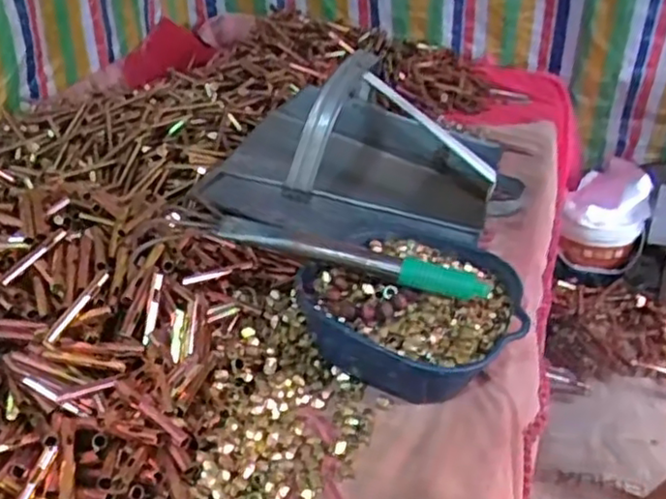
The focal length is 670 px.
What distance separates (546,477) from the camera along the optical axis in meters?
1.170

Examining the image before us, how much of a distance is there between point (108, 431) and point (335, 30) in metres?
1.154

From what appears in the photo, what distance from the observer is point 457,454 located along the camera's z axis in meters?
0.586

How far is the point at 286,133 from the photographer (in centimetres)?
105.7

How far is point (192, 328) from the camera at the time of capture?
64.1 centimetres

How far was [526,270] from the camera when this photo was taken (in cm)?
107.8

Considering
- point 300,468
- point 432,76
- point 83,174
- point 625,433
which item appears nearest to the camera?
point 300,468

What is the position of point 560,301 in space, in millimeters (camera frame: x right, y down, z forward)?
(540, 123, 1578)

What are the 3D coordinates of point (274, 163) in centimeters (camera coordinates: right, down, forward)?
(-9.0, -13.2, 102.9)

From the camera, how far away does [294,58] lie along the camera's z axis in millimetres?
1351

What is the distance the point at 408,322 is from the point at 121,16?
3.896ft

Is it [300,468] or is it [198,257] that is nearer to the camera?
[300,468]

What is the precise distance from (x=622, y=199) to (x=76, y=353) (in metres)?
1.408

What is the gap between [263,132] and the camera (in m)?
1.024

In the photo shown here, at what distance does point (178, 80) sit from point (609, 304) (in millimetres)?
1109

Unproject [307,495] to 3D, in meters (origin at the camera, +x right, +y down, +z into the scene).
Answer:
(-0.022, 0.207, 0.561)

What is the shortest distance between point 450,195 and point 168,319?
0.546 m

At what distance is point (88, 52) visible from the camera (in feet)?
4.687

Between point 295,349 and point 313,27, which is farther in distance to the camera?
point 313,27

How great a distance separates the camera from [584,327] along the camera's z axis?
4.984 feet

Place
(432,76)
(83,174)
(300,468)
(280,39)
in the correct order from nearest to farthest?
(300,468), (83,174), (280,39), (432,76)

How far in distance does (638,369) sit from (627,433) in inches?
8.36

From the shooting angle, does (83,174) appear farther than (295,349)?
Yes
